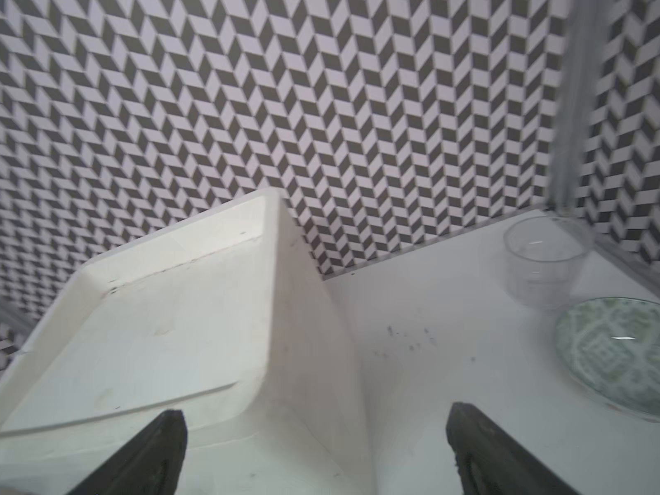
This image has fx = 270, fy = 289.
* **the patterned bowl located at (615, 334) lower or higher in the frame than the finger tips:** higher
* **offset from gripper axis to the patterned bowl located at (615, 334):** 32.6 cm right, then 10.3 cm down
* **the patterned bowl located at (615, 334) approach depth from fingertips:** 16.2 cm
